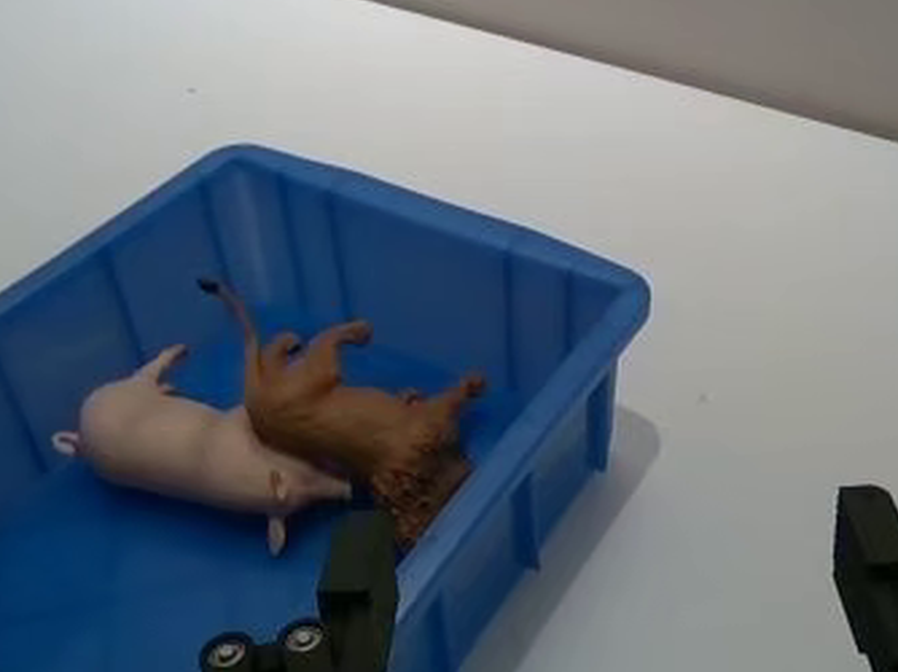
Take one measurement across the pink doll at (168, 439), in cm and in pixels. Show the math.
Actual span: about 7.9 cm
Edges: (103, 385), (284, 536)
Apparent span = sqrt((284 - 103)^2 + (536 - 385)^2) = 236 px
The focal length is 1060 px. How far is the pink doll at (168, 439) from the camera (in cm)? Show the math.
Depth = focal length * actual span / apparent span = 1060 * 7.9 / 236 = 35.5 cm
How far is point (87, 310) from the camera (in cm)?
35.2
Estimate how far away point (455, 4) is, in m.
0.637
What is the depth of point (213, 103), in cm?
56.6
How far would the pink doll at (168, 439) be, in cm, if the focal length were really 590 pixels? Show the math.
Depth = focal length * actual span / apparent span = 590 * 7.9 / 236 = 19.8 cm
